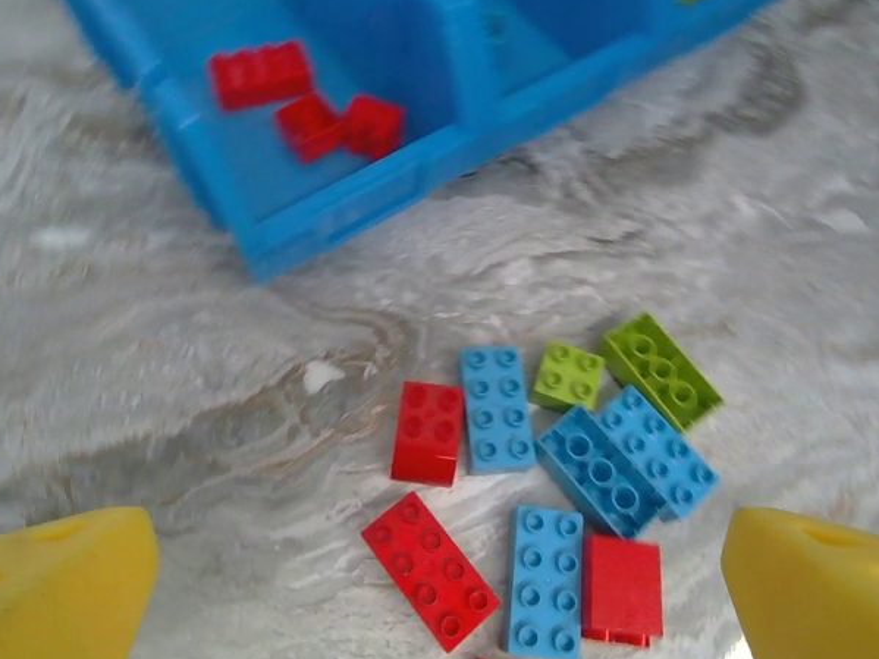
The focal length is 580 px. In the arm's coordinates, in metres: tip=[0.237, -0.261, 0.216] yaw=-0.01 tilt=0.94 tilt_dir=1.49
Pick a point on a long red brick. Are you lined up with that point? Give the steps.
Long red brick: pixel (429, 570)
Where the gripper would land if lowered vertically: (400, 595)
Offset right in the image ≈ 0.013 m
Offset up in the image ≈ 0.010 m
Image right, in the arm's axes = (cos(yaw), sin(yaw)) = (cos(-0.01), sin(-0.01)) = (1.000, -0.010)
Image up, in the arm's axes = (-sin(yaw), cos(yaw)) = (0.010, 1.000)
Move = offset right × image right + offset up × image up = 0.013 × (1.000, -0.010) + 0.010 × (0.010, 1.000) = (0.013, 0.010) m
Goal = tip + move = (0.237, -0.261) + (0.013, 0.010) = (0.250, -0.251) m
Length of the move = √(0.013² + 0.010²) = 0.016 m
Lined up (within 0.02 m)? 0.016 < 0.02, so yes
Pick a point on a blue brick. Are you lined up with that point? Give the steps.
Blue brick: pixel (546, 580)
Where the gripper would land if lowered vertically: (400, 595)
Offset right in the image ≈ 0.066 m
Offset up in the image ≈ 0.007 m
Image right, in the arm's axes = (cos(yaw), sin(yaw)) = (cos(-0.01), sin(-0.01)) = (1.000, -0.010)
Image up, in the arm's axes = (-sin(yaw), cos(yaw)) = (0.010, 1.000)
Move = offset right × image right + offset up × image up = 0.066 × (1.000, -0.010) + 0.007 × (0.010, 1.000) = (0.066, 0.006) m
Goal = tip + move = (0.237, -0.261) + (0.066, 0.006) = (0.303, -0.255) m
Length of the move = √(0.066² + 0.006²) = 0.066 m
Lined up (within 0.02 m)? 0.066 ≥ 0.02, so no
